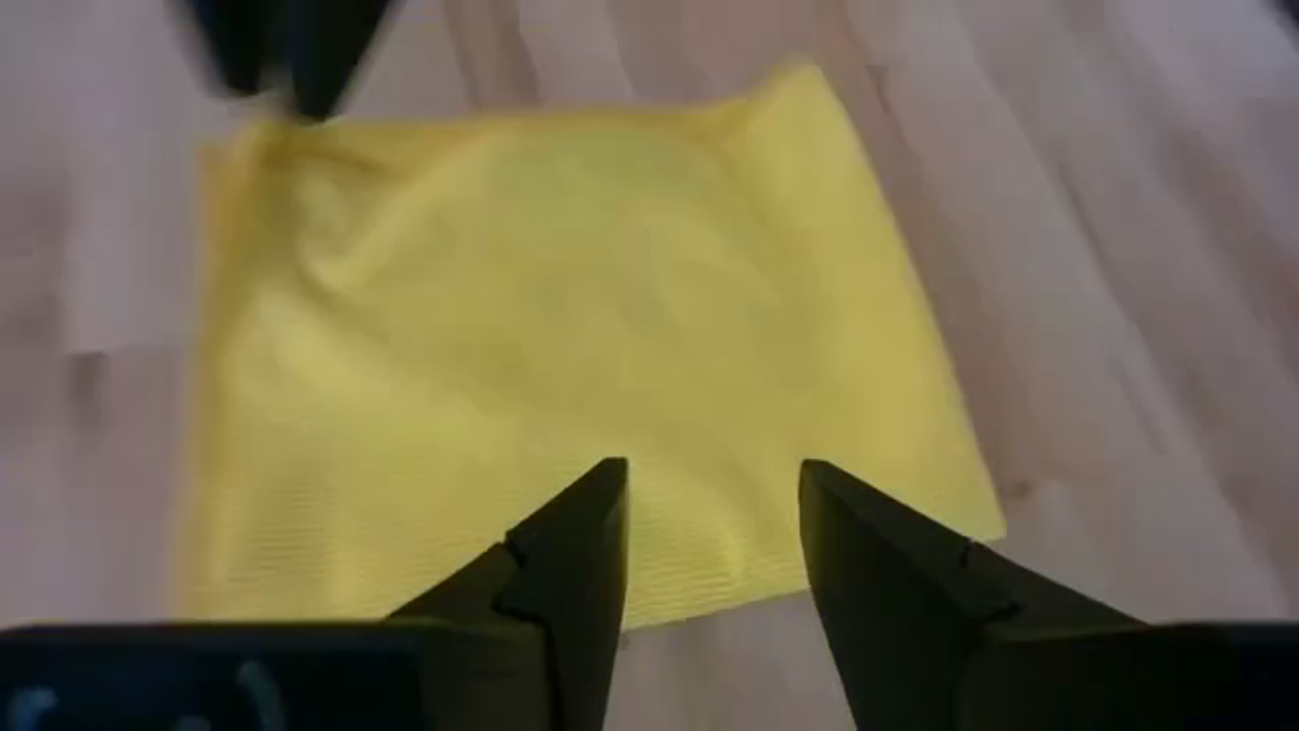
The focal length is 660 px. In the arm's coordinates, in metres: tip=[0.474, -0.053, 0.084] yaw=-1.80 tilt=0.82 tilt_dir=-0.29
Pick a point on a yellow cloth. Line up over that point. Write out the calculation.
Yellow cloth: at (530, 293)
Going straight down, the gripper lands at: (680, 562)
Offset right in the picture: about -0.043 m
Offset up in the picture: about 0.076 m
Picture right, in the arm's axes = (cos(yaw), sin(yaw)) = (cos(-1.80), sin(-1.80)) = (-0.227, -0.974)
Picture up, in the arm's axes = (-sin(yaw), cos(yaw)) = (0.974, -0.227)
Move = offset right * picture right + offset up * picture up = -0.043 * (-0.227, -0.974) + 0.076 * (0.974, -0.227) = (0.084, 0.025) m
New position = tip + move = (0.474, -0.053) + (0.084, 0.025) = (0.558, -0.028) m
Length of the move = sqrt(0.084^2 + 0.025^2) = 0.088 m
Already lined up (within 0.02 m)? 0.088 >= 0.02, so no
